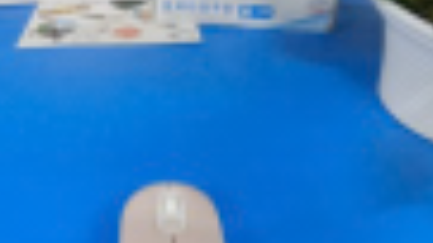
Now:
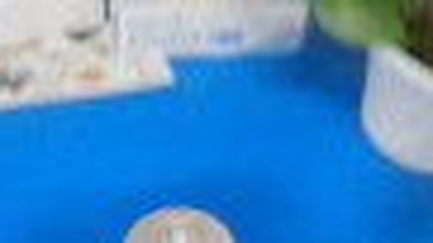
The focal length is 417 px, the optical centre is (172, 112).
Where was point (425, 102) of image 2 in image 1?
[431, 61]
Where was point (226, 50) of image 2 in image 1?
[256, 23]
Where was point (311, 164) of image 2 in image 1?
[317, 119]
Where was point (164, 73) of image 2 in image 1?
[194, 36]
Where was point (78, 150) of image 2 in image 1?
[99, 84]
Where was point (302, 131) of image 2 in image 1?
[315, 93]
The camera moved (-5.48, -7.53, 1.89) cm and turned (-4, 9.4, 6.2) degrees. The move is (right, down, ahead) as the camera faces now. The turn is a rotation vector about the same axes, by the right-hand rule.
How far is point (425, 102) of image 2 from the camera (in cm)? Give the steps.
In image 1: (431, 61)
Lens distortion: too large to triangulate
Depth ≈ 29.5 cm
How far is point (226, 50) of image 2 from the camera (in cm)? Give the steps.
In image 1: (256, 23)
Lens distortion: small
Corrected for the turn = (256, 23) rotated by (4, -9.4, -6.2) degrees = (176, -11)
Shift in y = -11 - 50 = -61 px
Pixels from centre = -11 - 112 = -123 px
Depth = (focal length · move down - pixels from centre · move ahead) / shift = (417 · (-7.53) - (-123) · 1.89) / (-61) = (-3140.01 - (-232.47)) / (-61) = -2907.54 / (-61) = 47.7 cm
